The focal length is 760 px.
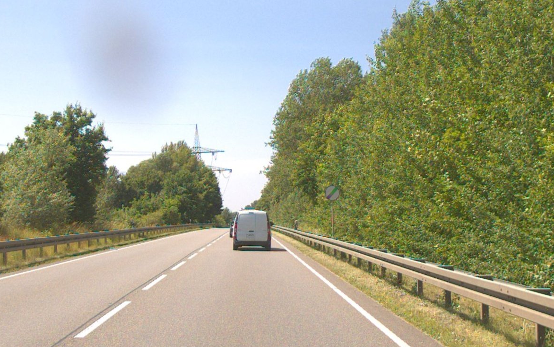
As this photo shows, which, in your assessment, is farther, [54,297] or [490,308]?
[54,297]

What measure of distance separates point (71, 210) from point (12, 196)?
8331mm

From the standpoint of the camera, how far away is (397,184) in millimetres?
23593

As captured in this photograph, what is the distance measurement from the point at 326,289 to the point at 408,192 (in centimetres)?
810

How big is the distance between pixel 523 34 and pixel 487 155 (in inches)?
105

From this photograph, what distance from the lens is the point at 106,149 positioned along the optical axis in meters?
53.3

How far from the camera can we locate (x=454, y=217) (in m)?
18.0

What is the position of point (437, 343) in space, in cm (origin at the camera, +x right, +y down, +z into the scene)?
(193, 196, 916)

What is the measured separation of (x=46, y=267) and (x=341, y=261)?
9.41m

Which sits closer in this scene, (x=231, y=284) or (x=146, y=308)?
(x=146, y=308)

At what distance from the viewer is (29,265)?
2194 cm

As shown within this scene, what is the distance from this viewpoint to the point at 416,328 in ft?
34.6

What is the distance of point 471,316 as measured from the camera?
11.1 metres

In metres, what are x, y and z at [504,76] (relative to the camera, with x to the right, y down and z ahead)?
(4.97, -2.01, 16.93)

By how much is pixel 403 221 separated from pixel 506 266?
10.0 m

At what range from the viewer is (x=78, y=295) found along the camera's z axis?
14.4 metres

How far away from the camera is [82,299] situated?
13.6 meters

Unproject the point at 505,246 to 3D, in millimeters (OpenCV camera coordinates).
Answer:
(4571, 1398, 15304)

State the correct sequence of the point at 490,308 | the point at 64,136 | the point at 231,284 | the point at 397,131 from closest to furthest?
the point at 490,308 → the point at 231,284 → the point at 397,131 → the point at 64,136

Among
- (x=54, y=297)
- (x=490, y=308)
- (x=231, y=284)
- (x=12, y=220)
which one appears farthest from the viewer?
(x=12, y=220)

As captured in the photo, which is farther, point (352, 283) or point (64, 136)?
point (64, 136)

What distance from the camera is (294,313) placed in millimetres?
12054

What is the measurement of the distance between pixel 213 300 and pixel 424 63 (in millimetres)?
14820
